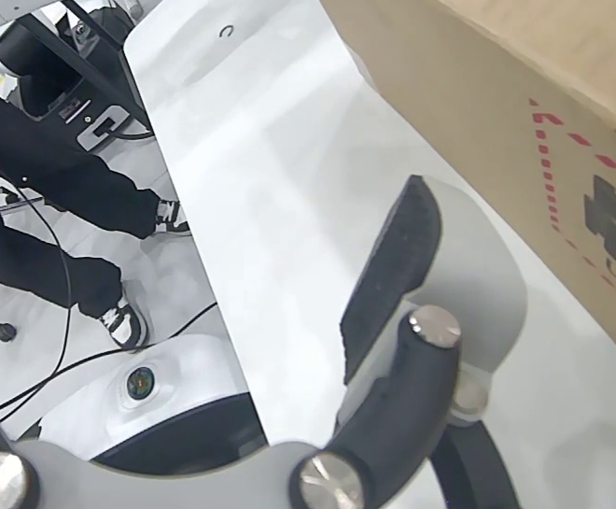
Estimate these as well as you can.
I need to know which of pixel (x=611, y=208) and pixel (x=105, y=80) is farther from the camera. Answer: Probably pixel (x=105, y=80).
What's the depth to pixel (x=203, y=49) (centimetres)? Answer: It's 44.9 cm away.
From the camera, how far is pixel (x=402, y=405) (centimetres)? Answer: 7.7 cm, roughly.
Relative to pixel (x=376, y=473), how far back does pixel (x=308, y=21) sit (centimetres)? Answer: It's 32.7 cm farther away.
Is pixel (x=376, y=105) less than 20 cm from the camera? Answer: no
